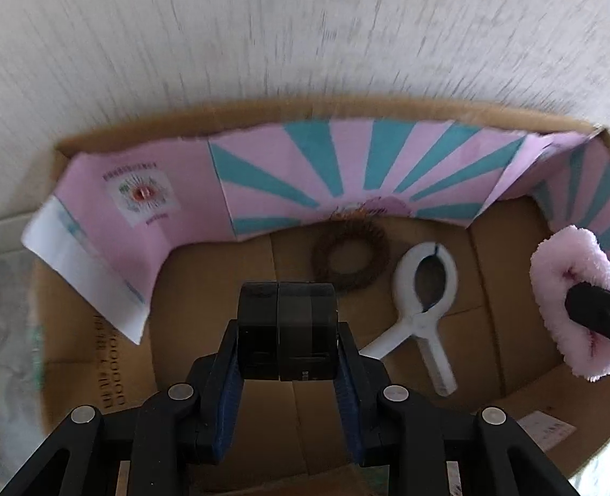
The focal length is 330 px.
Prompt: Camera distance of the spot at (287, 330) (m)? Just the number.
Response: 0.10

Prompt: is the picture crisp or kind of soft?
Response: it's a bit soft and grainy, with fairly dim lighting.

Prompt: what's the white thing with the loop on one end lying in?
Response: a cardboard box

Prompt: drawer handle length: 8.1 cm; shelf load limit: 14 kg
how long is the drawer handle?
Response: the drawer handle is 8.1 cm long.

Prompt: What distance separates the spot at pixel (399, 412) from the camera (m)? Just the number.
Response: 0.07

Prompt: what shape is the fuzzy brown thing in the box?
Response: it's a round ring with a hole in the middle.

